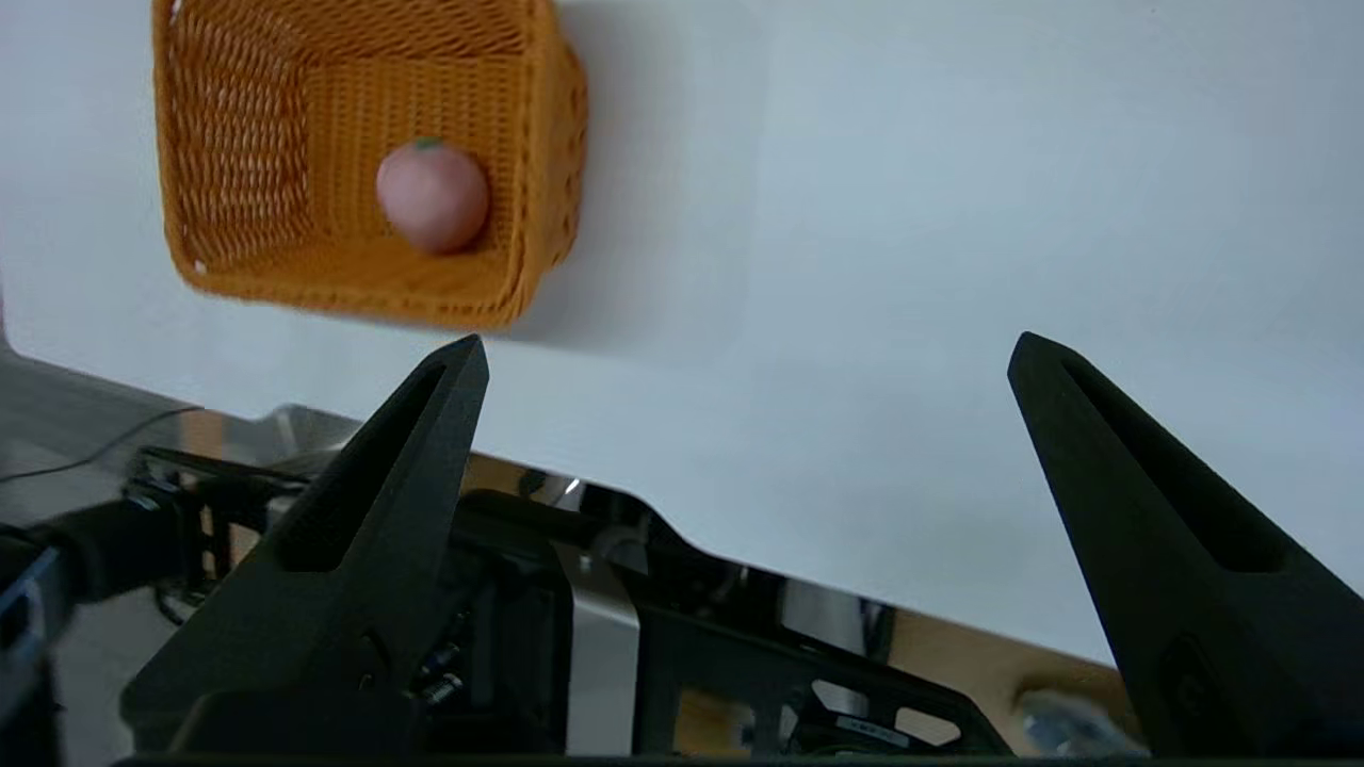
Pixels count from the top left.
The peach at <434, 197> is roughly 7 cm across.
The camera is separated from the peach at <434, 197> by 42 cm.
